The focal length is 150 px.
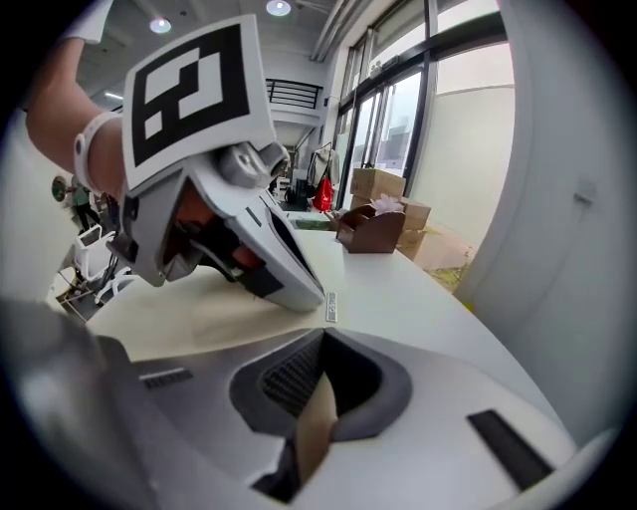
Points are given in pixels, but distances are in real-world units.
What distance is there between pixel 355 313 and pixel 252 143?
22.4 cm

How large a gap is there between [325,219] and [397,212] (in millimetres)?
645

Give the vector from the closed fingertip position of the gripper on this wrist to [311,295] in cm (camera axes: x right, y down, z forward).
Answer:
(-0.2, -2.1, 0.6)

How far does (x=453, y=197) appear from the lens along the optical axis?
2.937 feet

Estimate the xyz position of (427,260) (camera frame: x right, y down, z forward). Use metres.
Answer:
(0.938, 0.064, 1.192)

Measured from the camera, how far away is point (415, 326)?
198 millimetres

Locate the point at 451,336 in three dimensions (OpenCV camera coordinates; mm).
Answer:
(207, 134, 180)

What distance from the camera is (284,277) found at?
88mm

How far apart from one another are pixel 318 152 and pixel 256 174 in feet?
9.620

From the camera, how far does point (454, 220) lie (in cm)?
91.1

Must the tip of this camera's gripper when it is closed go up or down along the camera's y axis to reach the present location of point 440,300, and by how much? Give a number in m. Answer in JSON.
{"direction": "down", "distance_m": 0.044}

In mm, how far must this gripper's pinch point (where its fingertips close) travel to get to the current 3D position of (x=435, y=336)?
208

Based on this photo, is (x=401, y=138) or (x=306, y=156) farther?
(x=306, y=156)

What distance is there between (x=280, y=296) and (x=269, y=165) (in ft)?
0.285

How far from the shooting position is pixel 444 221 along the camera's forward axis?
0.999 metres

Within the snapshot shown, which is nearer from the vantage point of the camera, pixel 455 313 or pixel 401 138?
pixel 455 313

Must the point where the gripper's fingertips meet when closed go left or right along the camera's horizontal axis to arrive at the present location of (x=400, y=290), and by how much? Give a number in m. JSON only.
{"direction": "right", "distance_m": 0.161}

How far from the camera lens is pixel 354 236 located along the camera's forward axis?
0.357m

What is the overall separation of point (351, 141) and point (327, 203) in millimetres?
1224

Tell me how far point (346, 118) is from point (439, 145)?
8.839 ft

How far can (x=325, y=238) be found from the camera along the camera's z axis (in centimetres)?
44.2

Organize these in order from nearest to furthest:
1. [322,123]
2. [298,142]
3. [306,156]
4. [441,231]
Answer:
1. [441,231]
2. [322,123]
3. [306,156]
4. [298,142]

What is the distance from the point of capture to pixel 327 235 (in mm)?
468

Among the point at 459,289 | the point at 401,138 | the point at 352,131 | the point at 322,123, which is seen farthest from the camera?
the point at 322,123

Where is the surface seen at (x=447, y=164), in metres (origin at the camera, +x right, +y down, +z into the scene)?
(0.996, -0.711, 0.892)

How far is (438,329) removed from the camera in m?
0.193

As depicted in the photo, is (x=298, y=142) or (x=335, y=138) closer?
(x=335, y=138)
